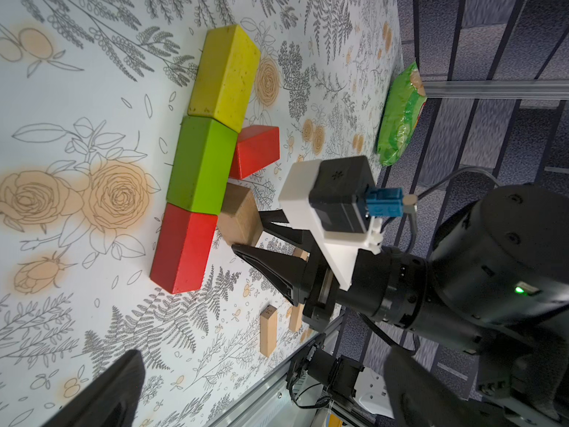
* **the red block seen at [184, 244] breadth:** 3.9 centimeters.
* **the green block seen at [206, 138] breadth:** 4.0 centimeters.
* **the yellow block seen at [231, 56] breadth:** 4.0 centimeters.
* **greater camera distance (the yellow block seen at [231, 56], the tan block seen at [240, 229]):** The tan block.
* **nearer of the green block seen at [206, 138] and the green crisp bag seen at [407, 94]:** The green block.
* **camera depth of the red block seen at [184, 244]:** 17.4 centimeters.
